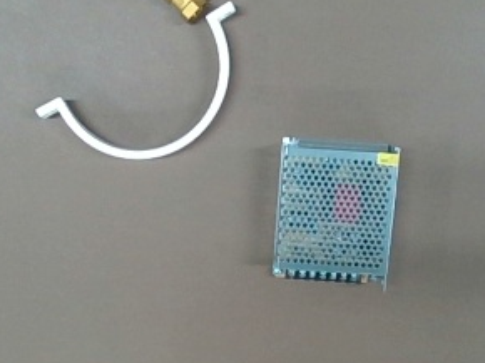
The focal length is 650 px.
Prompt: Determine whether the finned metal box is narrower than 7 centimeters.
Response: No

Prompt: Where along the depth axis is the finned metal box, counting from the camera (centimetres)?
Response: 56.4

